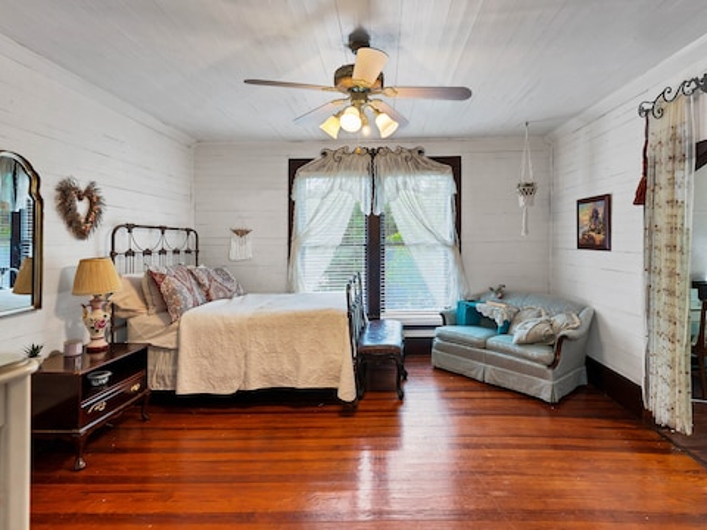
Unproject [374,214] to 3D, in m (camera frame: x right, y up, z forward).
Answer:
(0.27, 0.62, 5.24)

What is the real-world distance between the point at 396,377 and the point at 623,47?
3160 millimetres

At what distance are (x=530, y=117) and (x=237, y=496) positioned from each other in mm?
4160

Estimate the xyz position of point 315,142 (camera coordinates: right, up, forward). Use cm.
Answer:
(-45, 152, 531)

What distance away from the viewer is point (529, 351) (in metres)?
3.78

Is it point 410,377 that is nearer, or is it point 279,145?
point 410,377

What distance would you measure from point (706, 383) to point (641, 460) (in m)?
1.69

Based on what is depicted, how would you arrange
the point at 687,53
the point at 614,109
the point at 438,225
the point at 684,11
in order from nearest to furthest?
1. the point at 684,11
2. the point at 687,53
3. the point at 614,109
4. the point at 438,225

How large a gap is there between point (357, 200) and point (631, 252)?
2986 millimetres

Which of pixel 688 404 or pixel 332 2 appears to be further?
pixel 688 404

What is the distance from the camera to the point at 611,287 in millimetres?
3757

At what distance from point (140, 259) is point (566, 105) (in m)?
4.33

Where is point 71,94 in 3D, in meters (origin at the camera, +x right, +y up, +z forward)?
(-2.14, 1.30, 3.39)

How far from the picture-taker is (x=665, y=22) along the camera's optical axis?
93.6 inches

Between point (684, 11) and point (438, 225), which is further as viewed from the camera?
point (438, 225)

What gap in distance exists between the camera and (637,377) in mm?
3390

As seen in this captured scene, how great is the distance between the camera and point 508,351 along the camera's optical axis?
3.95 metres

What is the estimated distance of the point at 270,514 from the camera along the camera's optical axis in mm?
2304

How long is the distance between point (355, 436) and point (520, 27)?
292 cm

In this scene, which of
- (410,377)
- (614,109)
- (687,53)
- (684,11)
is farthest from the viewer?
(410,377)

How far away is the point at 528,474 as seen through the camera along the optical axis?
8.42ft

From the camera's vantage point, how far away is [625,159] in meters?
3.55

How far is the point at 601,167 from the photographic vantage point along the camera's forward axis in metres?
3.93
